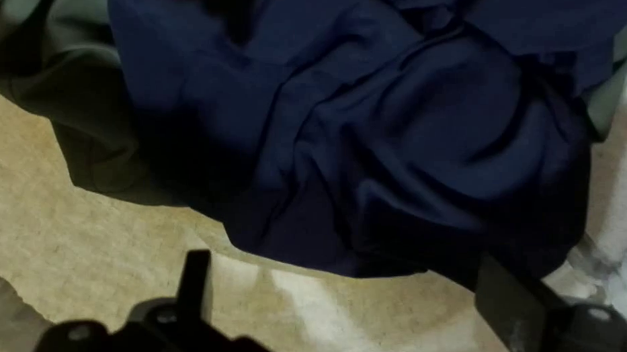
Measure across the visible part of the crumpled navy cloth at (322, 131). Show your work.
Real size ~ 22.8 cm
Opposite edges: (138, 131), (591, 131)
Size in the image = 591 - 138 = 453 px
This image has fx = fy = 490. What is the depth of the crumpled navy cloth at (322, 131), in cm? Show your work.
Depth = focal length * real size / size in the image = 490 * 22.8 / 453 = 24.7 cm
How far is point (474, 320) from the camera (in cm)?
29.3
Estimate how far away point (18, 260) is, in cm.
27.2
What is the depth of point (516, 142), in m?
0.24
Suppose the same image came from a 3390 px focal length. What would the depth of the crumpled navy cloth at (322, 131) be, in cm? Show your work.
Depth = focal length * real size / size in the image = 3390 * 22.8 / 453 = 170.6 cm
